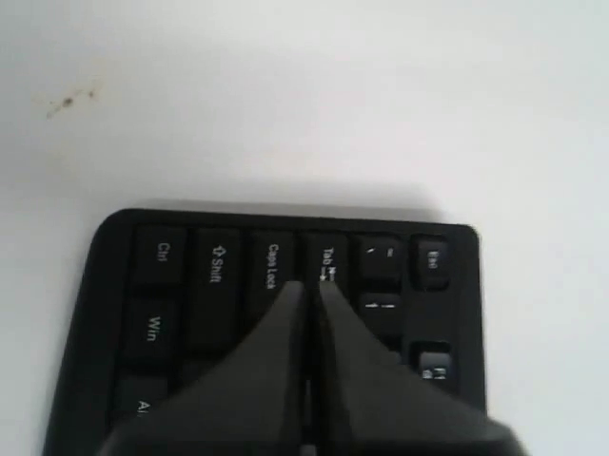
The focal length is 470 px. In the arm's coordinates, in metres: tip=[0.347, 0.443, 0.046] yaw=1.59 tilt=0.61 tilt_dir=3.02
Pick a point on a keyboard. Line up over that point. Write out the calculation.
Keyboard: at (178, 284)
Where the gripper would land: (289, 335)
Error right in the picture ≈ -0.040 m
Error up in the picture ≈ 0.017 m
Picture right, in the arm's axes = (cos(yaw), sin(yaw)) = (cos(1.59), sin(1.59)) = (-0.019, 1.000)
Picture up, in the arm's axes = (-sin(yaw), cos(yaw)) = (-1.000, -0.019)
Move = error right × picture right + error up × picture up = -0.040 × (-0.019, 1.000) + 0.017 × (-1.000, -0.019) = (-0.016, -0.040) m
New position = tip + move = (0.347, 0.443) + (-0.016, -0.040) = (0.331, 0.403) m
Distance to move = √((-0.016)² + (-0.040)²) = 0.043 m
Lined up to begin with (within 0.02 m)? 0.043 ≥ 0.02, so no
